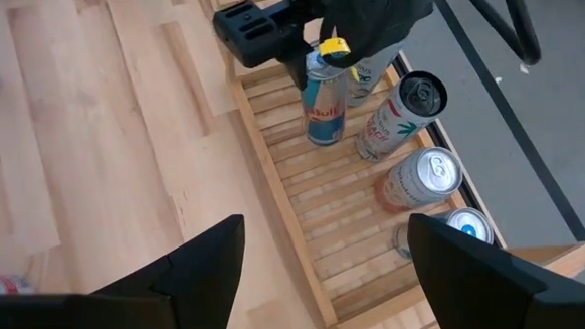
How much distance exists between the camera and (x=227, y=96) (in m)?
0.496

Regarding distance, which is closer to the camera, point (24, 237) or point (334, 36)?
point (334, 36)

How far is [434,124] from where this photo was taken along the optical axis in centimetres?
50.7

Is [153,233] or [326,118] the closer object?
[326,118]

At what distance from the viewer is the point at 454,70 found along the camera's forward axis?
1.533 m

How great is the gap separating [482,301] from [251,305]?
0.387m

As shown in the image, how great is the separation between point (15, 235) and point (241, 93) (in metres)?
0.339

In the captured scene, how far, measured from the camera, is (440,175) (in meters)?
0.356

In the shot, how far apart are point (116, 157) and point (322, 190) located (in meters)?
0.287

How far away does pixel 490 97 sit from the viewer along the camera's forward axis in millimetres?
1520

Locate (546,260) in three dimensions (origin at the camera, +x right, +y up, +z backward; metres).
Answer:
(0.271, -0.102, -0.339)

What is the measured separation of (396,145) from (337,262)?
17.3 cm

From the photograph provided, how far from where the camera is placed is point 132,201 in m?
0.435

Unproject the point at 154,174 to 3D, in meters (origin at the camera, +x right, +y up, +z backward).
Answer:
(-0.188, -0.014, -0.449)

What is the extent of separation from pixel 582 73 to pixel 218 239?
7.240 feet

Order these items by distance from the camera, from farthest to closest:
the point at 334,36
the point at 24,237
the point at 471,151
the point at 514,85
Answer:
the point at 514,85 → the point at 471,151 → the point at 24,237 → the point at 334,36

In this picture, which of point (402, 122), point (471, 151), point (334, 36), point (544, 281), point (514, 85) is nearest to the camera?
point (544, 281)

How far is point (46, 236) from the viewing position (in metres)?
0.411

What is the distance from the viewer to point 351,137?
49.8cm

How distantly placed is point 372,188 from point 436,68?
1282mm

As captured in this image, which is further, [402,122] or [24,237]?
[24,237]

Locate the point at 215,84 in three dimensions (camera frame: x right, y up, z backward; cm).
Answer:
(-11.6, 12.1, -50.0)

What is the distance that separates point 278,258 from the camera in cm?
43.4
